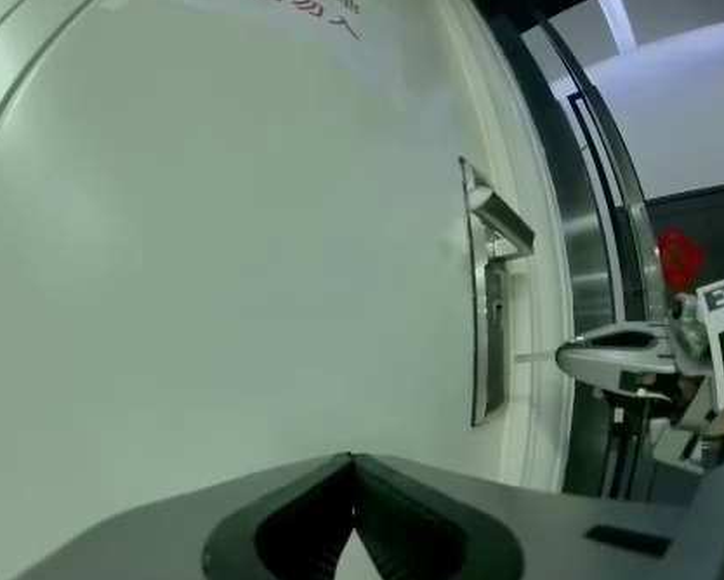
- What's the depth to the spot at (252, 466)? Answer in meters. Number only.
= 0.133
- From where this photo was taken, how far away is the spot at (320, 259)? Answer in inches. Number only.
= 7.3
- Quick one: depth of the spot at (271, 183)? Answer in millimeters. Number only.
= 174
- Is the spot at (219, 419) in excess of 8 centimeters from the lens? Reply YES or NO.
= YES
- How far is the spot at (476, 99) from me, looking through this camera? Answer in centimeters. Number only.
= 42.3
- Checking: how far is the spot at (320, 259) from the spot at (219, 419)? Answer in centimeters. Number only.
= 12.4
